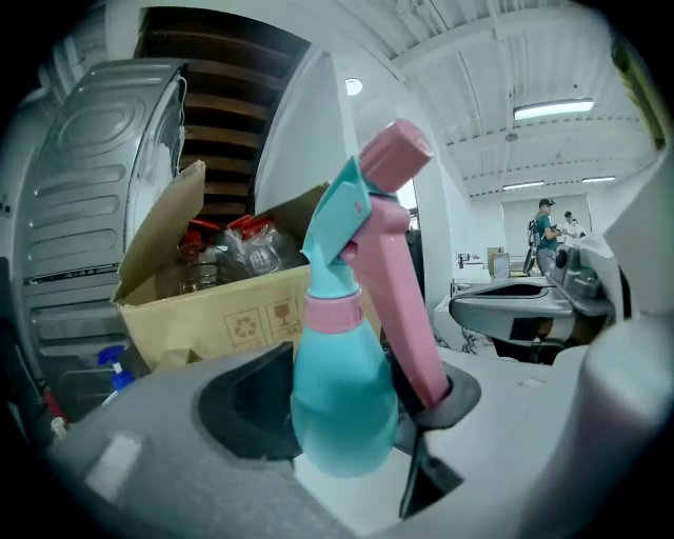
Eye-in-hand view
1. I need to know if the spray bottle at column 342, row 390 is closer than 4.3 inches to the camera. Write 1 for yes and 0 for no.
1
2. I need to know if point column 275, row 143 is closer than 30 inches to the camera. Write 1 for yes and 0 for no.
0
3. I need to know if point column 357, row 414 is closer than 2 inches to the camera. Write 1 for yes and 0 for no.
0
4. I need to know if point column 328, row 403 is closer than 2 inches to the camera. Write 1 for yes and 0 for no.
0
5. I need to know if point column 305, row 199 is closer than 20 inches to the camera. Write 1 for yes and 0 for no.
1
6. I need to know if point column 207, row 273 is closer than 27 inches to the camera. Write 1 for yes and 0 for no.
1
